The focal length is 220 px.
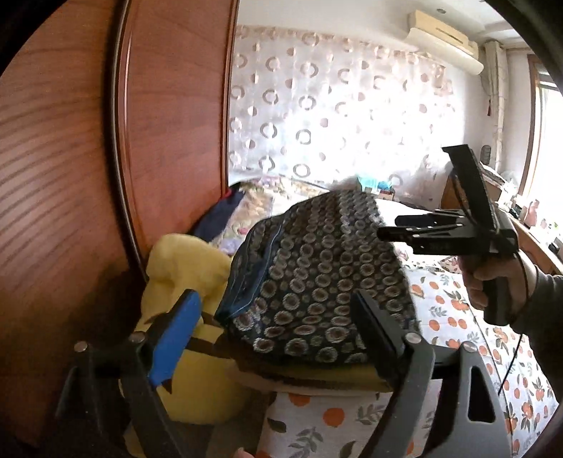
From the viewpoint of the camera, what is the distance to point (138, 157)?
492 mm

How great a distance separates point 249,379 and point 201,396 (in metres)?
0.116

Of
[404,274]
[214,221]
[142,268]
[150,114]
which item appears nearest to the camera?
[404,274]

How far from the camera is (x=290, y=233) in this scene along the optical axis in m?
0.278

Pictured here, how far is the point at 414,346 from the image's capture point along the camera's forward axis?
6.1 centimetres

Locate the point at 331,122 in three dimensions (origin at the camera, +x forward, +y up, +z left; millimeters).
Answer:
(1761, 938, -441)

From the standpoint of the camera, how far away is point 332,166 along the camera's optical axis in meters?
1.945

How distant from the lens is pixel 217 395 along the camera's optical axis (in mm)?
223

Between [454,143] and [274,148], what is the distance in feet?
6.096

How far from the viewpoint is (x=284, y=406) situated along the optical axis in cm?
15.2

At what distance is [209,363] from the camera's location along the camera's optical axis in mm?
257

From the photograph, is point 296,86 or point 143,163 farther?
point 296,86

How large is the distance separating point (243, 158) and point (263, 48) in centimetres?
108.8

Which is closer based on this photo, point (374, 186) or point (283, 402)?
point (283, 402)

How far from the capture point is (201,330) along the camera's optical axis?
0.303 metres

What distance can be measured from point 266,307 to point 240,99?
2022 millimetres

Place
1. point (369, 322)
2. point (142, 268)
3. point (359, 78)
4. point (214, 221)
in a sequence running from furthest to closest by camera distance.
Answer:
1. point (359, 78)
2. point (214, 221)
3. point (142, 268)
4. point (369, 322)

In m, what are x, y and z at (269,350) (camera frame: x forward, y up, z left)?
(0.144, -0.087, 0.008)

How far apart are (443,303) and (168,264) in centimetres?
48.6

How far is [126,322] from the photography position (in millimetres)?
518

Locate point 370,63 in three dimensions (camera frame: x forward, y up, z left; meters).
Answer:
(1.442, 1.467, -0.796)

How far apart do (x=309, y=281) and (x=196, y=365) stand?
0.665 ft
